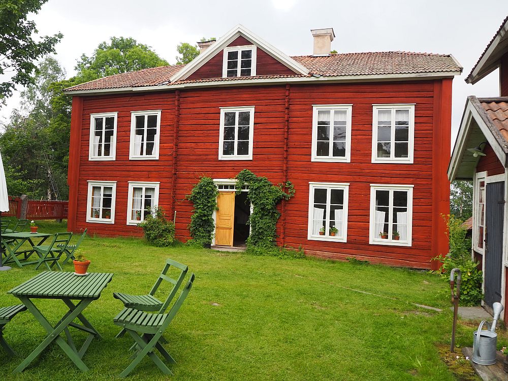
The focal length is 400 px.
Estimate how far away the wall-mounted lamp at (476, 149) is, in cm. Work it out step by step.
Endpoints: (466, 149), (483, 149)
Physical size: about 29.8 cm
Size in pixels = 483 - 466 = 17 px
Distance from the camera = focal length * physical size / size in pixels = 400 * 29.8 / 17 = 701.2 cm
